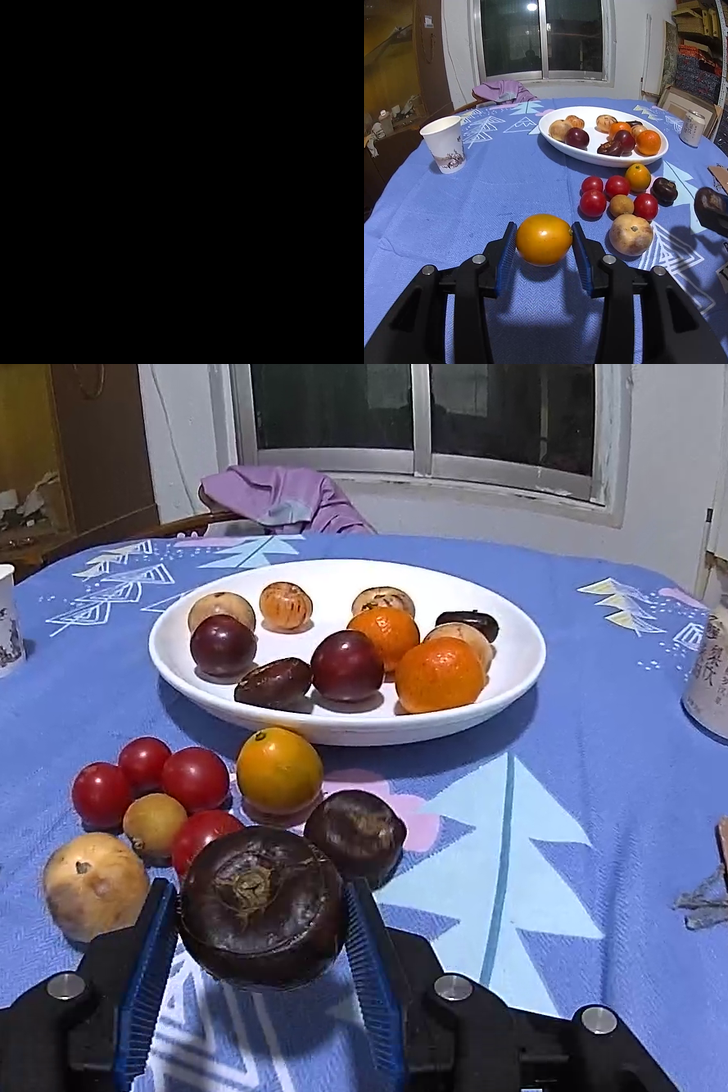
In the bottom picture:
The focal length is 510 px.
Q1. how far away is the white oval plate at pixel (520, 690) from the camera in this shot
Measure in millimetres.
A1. 253 mm

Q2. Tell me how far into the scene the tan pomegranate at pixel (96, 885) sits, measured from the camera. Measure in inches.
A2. 5.8 in

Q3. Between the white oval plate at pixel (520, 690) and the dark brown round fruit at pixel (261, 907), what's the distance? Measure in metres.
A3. 0.189 m

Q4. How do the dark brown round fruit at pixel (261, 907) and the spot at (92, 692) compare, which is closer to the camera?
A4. the dark brown round fruit at pixel (261, 907)

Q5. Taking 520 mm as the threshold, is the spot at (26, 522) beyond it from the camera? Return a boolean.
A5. true

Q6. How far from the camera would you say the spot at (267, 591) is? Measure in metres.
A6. 0.354 m

